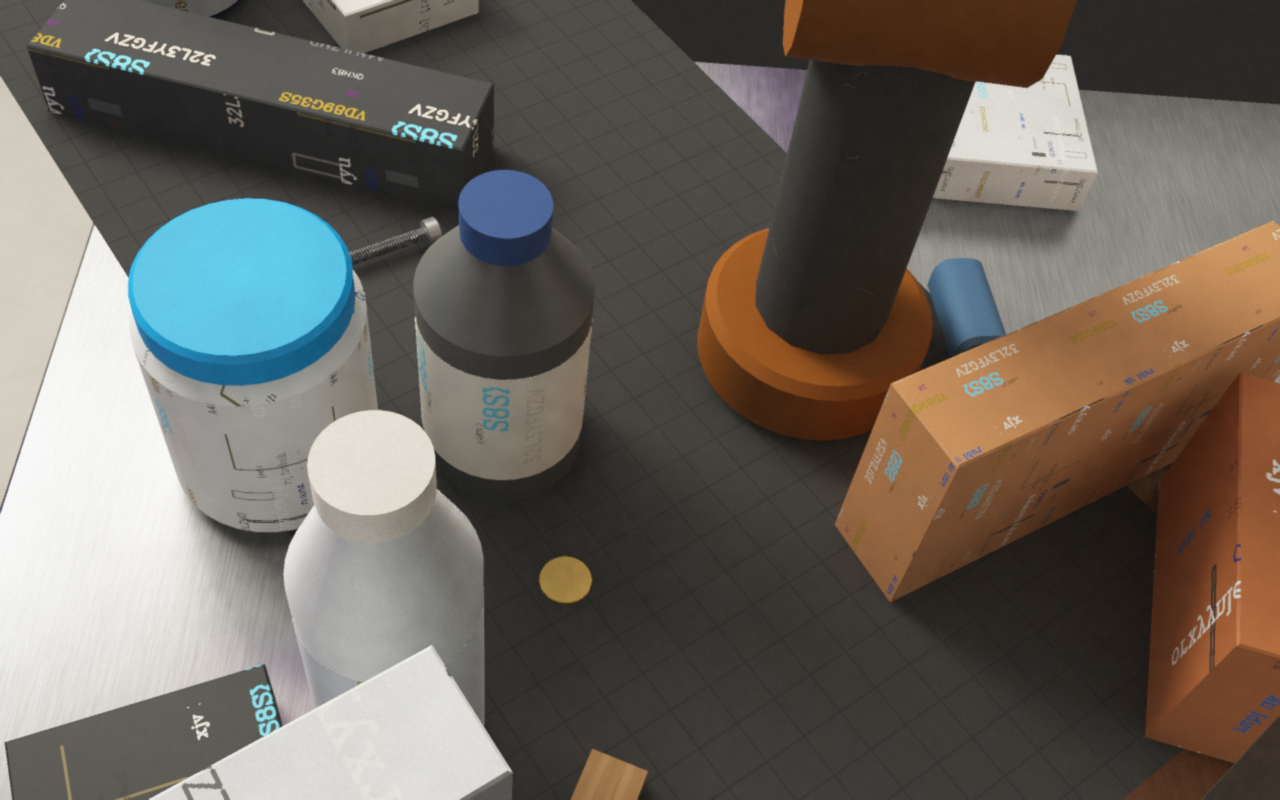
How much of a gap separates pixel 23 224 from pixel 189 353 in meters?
1.212

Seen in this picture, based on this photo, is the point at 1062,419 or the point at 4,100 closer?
the point at 1062,419

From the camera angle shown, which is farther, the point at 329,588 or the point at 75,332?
the point at 75,332

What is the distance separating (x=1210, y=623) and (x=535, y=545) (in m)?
0.236

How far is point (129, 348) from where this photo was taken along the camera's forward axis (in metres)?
0.546

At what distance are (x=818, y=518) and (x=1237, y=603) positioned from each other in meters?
0.154

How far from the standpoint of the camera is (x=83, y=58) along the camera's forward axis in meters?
0.587

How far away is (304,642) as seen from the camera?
14.44 inches

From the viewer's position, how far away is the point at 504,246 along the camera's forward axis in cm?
42.8

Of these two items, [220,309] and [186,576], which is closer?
[220,309]

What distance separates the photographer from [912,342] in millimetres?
539

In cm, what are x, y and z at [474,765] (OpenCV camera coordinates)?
(-3.4, 7.6, 28.2)

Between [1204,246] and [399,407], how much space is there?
37.8 cm

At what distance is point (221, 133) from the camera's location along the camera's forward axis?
60.2 centimetres

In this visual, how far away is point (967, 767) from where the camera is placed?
474 mm

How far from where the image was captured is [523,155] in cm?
63.0

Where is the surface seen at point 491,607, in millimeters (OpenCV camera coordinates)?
(-54, 75, 493)
